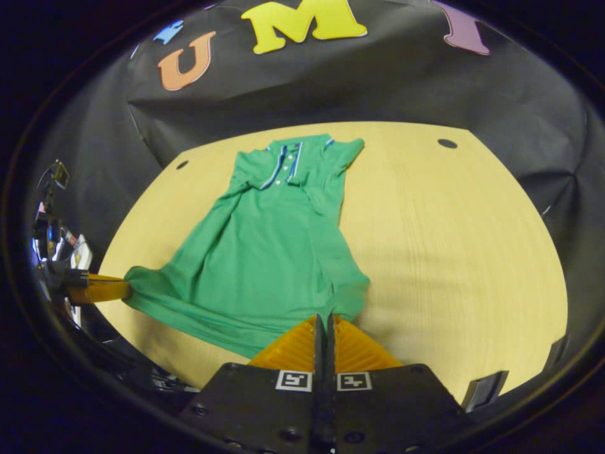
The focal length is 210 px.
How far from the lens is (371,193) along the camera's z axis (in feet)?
0.995

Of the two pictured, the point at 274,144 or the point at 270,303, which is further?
the point at 274,144

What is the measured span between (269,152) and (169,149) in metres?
0.748

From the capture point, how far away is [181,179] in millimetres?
540

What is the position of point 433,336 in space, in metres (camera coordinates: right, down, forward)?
(0.130, 0.122, 0.149)

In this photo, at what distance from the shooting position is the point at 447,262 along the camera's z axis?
0.649 ft

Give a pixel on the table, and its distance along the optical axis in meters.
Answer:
[457,252], 0.202 meters

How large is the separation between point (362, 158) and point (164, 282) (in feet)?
1.387

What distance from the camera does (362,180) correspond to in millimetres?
329

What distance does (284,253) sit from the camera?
0.842 feet

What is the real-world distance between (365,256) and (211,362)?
240mm

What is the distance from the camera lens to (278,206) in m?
0.320

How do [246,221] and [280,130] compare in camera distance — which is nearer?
[246,221]

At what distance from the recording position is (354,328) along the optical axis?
114 millimetres

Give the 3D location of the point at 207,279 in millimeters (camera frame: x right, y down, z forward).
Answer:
(-132, 77, 255)

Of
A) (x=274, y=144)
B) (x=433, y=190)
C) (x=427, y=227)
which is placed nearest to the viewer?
(x=427, y=227)

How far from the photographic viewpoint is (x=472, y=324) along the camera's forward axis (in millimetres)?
140

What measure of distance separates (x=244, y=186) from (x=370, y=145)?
0.283 meters

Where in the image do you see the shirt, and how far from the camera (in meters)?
(261, 252), 0.266 meters
